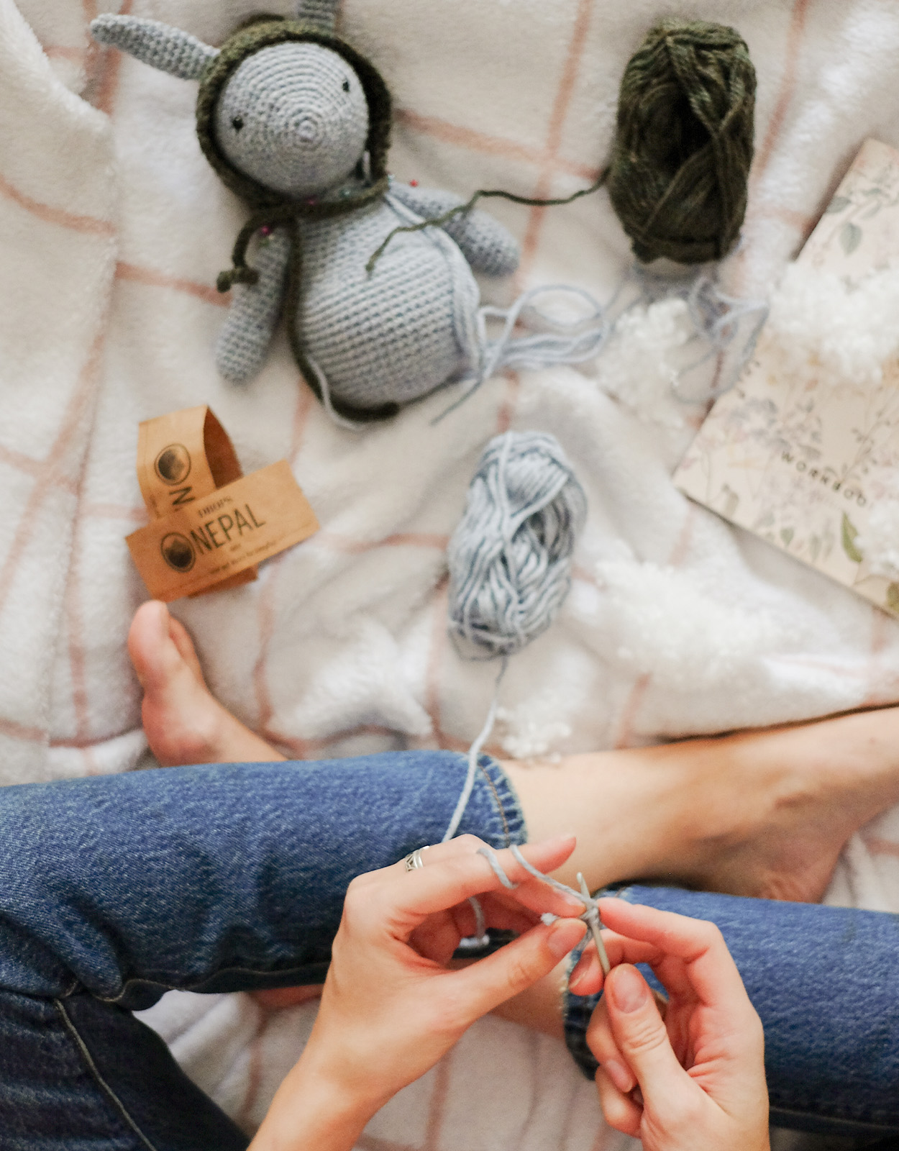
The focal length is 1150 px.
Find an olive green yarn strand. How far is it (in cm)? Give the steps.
Pixel: (469, 207)
Opposite edges: (365, 265), (607, 175)
Apparent size = √((607 − 365)² + (265 − 175)²) = 258 px
Real size ≈ 14.9 cm
Depth = focal length × real size ÷ apparent size = 1150 × 14.9 ÷ 258 = 66.4 cm
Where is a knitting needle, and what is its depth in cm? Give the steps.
Pixel: (594, 926)
Opposite edges: (579, 872), (607, 974)
Apparent size = √((607 − 579)² + (974 − 872)²) = 106 px
Real size ≈ 5.0 cm
Depth = focal length × real size ÷ apparent size = 1150 × 5.0 ÷ 106 = 54.2 cm
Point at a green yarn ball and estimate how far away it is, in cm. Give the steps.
Pixel: (684, 142)
Opposite edges: (672, 259), (695, 22)
Apparent size = √((695 − 672)² + (259 − 22)²) = 238 px
Real size ≈ 13.4 cm
Depth = focal length × real size ÷ apparent size = 1150 × 13.4 ÷ 238 = 64.7 cm
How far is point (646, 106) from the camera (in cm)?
64.3
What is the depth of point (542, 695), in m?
0.708
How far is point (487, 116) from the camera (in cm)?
69.3
